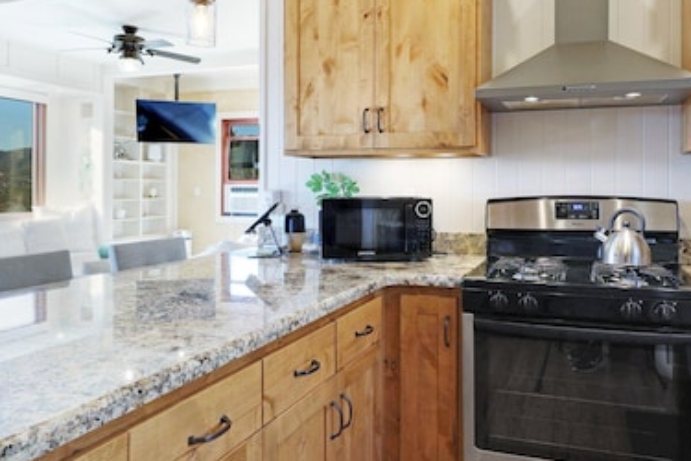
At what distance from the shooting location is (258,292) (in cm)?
176

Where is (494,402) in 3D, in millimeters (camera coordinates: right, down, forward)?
(529, 602, 2045)

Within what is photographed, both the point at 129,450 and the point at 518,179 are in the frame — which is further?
the point at 518,179

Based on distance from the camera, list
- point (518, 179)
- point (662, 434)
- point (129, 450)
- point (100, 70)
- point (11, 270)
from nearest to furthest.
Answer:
point (129, 450)
point (662, 434)
point (11, 270)
point (518, 179)
point (100, 70)

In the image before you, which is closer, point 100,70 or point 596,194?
point 596,194

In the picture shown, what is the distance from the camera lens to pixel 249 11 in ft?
15.3

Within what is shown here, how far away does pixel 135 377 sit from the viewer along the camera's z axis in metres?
0.97

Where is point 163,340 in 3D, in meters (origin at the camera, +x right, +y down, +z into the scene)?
(-0.36, 0.22, 1.20)

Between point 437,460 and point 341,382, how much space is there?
0.66m

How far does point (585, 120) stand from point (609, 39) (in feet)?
1.18

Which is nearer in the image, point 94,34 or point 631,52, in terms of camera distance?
point 631,52

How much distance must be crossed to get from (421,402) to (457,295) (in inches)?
16.8

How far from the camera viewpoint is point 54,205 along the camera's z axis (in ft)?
21.7

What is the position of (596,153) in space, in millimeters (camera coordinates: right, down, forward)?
(1126, -344, 2506)

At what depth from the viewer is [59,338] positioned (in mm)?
1228

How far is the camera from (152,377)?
985mm

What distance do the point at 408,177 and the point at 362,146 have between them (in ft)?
1.29

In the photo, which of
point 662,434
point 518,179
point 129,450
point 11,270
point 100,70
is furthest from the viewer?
point 100,70

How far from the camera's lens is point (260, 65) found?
3.08m

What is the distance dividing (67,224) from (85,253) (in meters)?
0.36

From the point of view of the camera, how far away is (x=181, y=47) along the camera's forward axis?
576cm

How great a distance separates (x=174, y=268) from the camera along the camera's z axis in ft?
7.54

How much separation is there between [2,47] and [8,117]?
0.88 metres
